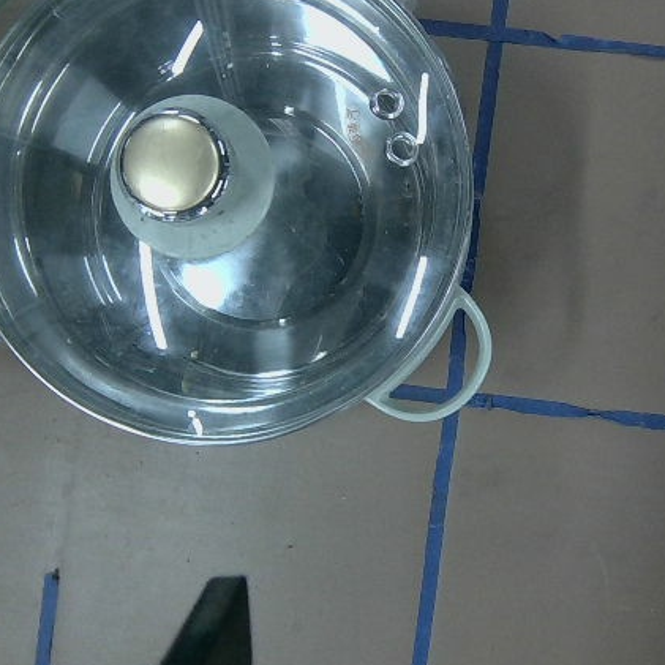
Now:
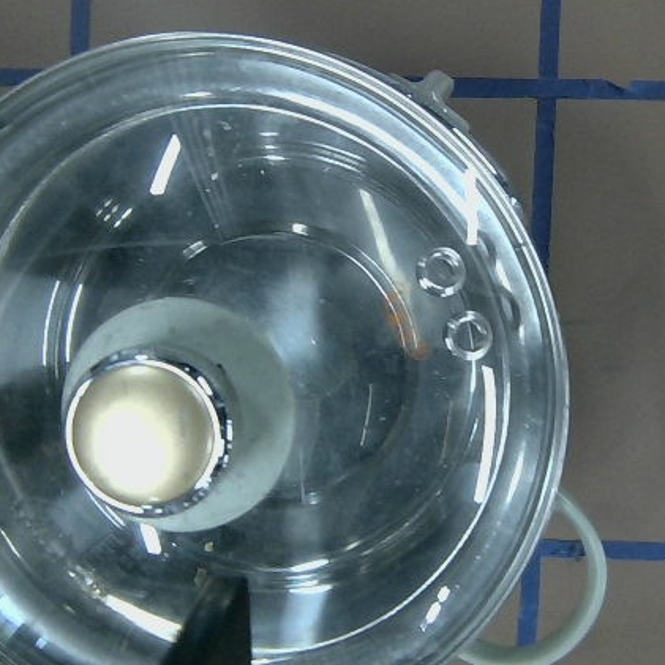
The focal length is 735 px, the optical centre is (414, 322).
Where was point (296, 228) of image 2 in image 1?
[286, 110]
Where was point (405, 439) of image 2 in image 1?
[357, 283]
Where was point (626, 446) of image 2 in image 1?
[535, 321]
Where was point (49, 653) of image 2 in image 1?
[71, 375]
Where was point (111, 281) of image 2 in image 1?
hidden
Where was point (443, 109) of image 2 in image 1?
[402, 6]
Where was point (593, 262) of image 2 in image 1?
[520, 172]
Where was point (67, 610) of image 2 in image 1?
[85, 353]
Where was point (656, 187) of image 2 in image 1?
[574, 117]
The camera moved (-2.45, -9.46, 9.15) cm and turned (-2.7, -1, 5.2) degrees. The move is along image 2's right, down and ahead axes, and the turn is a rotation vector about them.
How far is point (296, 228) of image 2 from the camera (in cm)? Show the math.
Match in image 1: (286, 110)
Lens distortion: small
Without the rotation = (286, 110) rotated by (2.7, 1, -5.2) degrees = (277, 85)
Shift in y = 85 - 228 = -143 px
Pixels from centre = 85 - 322 = -237 px
Depth = (focal length × move down - pixels from centre × move ahead) / shift = (735 × (-9.46) - (-237) × 9.15) / (-143) = (-6953.1 - (-2168.55)) / (-143) = -4784.55 / (-143) = 33.5 cm
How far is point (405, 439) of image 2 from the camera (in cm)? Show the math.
Match in image 1: (357, 283)
Lens distortion: small
Without the rotation = (357, 283) rotated by (2.7, 1, -5.2) degrees = (365, 253)
Shift in y = 253 - 439 = -186 px
Pixels from centre = 253 - 322 = -69 px
Depth = (focal length × move down - pixels from centre × move ahead) / shift = (735 × (-9.46) - (-69) × 9.15) / (-186) = (-6953.1 - (-631.35)) / (-186) = -6321.75 / (-186) = 34.0 cm
